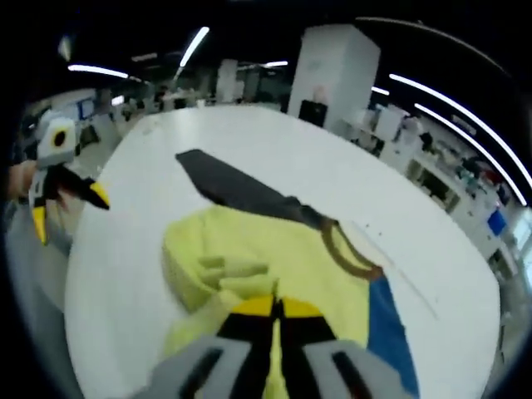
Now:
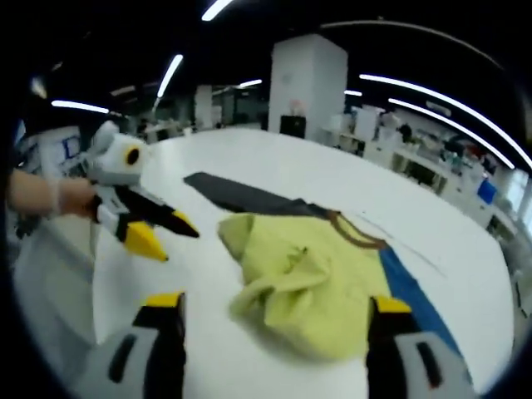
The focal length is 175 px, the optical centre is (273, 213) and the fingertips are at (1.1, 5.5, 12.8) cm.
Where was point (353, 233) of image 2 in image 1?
[346, 252]
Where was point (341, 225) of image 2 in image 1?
[333, 240]
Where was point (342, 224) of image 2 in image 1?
[335, 237]
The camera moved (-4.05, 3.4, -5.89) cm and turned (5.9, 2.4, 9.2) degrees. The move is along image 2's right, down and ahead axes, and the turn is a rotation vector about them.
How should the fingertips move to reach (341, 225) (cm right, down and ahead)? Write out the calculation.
In image 1: (333, 240)
Lens distortion: small
With the camera's turn undone = (333, 240) rotated by (-5.9, -2.4, -9.2) degrees = (331, 249)
Shift in y = 249 − 225 = 24 px
Pixels from centre = 249 − 213 = 36 px
Depth = (focal length × move down − pixels from centre × move ahead) ÷ shift = (175 × 3.4 − 36 × (-5.89)) ÷ 24 = (595 − (-212.04)) ÷ 24 = 807.04 ÷ 24 = 33.6 cm
Right of the camera ≈ 13.7 cm
Down from the camera ≈ 2.4 cm
From the fingertips = (right, down, depth) − fingertips = (13.7, 2.4, 33.6) − (1.1, 5.5, 12.8) = (12.6, -3.1, 20.8) cm
Between the fingers? no
